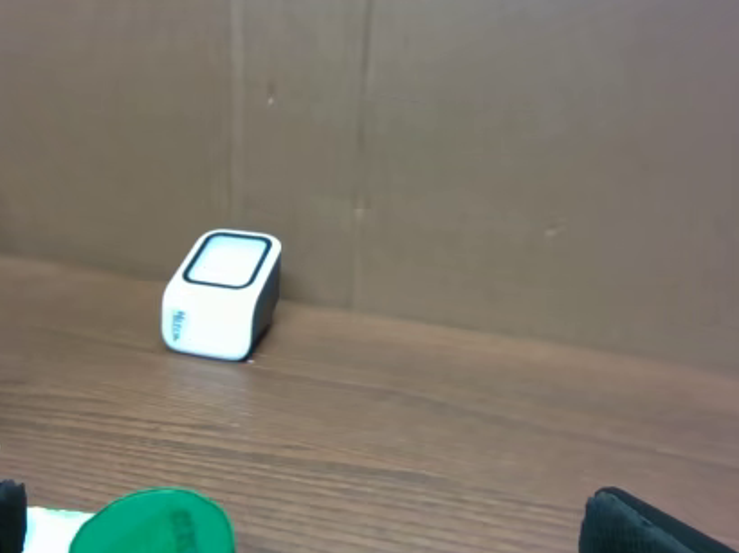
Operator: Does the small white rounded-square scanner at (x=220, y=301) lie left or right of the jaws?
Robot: Left
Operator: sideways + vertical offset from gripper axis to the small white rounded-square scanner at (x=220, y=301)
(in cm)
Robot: Left by 7.8 cm / down by 14.8 cm
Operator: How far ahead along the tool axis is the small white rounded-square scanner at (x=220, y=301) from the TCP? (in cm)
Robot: About 40.7 cm
